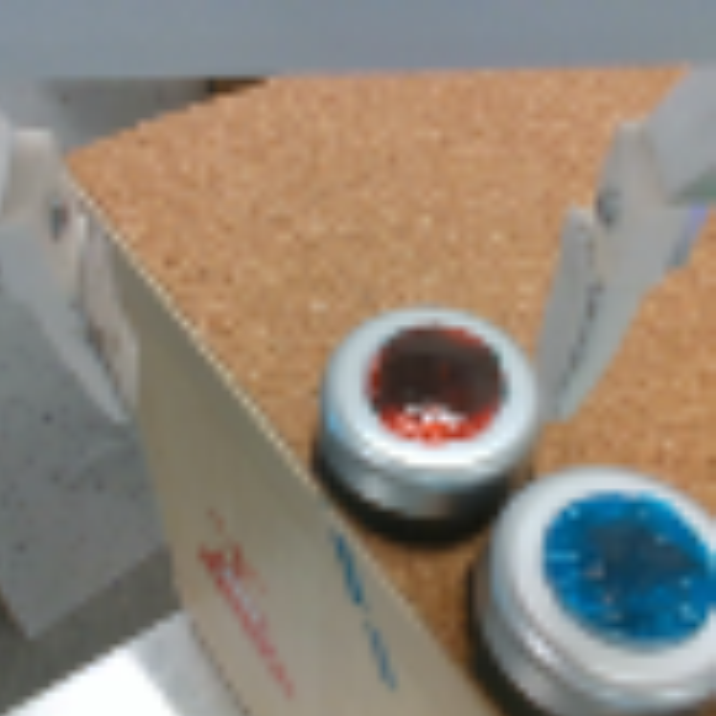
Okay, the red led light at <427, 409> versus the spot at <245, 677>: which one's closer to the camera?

red led light at <427, 409>

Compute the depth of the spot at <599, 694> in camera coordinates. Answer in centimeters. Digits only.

21.4

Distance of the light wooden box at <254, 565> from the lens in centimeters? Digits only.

42.1

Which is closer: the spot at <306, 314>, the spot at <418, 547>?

spot at <418, 547>

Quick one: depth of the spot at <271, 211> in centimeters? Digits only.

36.7

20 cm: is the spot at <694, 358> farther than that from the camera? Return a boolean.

true

